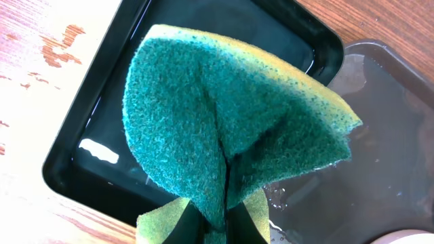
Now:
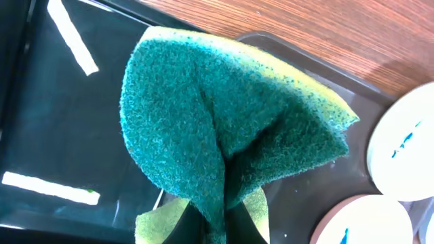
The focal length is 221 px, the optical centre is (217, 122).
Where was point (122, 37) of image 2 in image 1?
[236, 18]
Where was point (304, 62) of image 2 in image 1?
[408, 82]
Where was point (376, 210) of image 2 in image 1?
out of view
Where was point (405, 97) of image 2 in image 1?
out of view
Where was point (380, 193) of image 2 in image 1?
out of view
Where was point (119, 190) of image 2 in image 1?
hidden
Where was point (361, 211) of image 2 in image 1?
out of view
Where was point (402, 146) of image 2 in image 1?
out of view
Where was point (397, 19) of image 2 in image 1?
out of view
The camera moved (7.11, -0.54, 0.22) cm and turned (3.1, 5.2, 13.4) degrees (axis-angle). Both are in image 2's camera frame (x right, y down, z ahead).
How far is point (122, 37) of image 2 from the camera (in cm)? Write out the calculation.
Same point in image 1: (236, 18)
Lens distortion: small
With the camera's turn undone = (236, 18) rotated by (-3.1, -5.2, -13.4) degrees = (193, 33)
Disparity in x = 193 - 122 = 71 px
Pixels from centre = 193 - 217 = -24 px
Depth = (focal length * move right - pixels from centre * move ahead) / disparity = (221 * 7.11 - (-24) * 0.22) / 71 = (1571.31 - (-5.28)) / 71 = 1576.59 / 71 = 22.2 cm
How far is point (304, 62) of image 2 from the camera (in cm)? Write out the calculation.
Same point in image 1: (408, 82)
Lens distortion: small
With the camera's turn undone = (408, 82) rotated by (-3.1, -5.2, -13.4) degrees = (362, 59)
Disparity in x = 362 - 304 = 58 px
Pixels from centre = 362 - 217 = 145 px
Depth = (focal length * move right - pixels from centre * move ahead) / disparity = (221 * 7.11 - 145 * 0.22) / 58 = (1571.31 - 31.9) / 58 = 1539.41 / 58 = 26.5 cm
